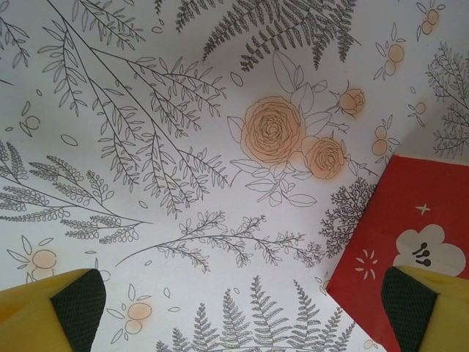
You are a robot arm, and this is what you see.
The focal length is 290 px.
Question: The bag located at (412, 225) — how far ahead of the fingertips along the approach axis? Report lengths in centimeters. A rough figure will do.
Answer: 6 cm.

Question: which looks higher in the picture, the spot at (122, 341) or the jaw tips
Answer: The jaw tips.

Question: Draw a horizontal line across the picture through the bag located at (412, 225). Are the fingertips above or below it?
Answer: Below.

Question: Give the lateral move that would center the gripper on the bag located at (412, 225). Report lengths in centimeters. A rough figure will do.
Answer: 10 cm to the right.

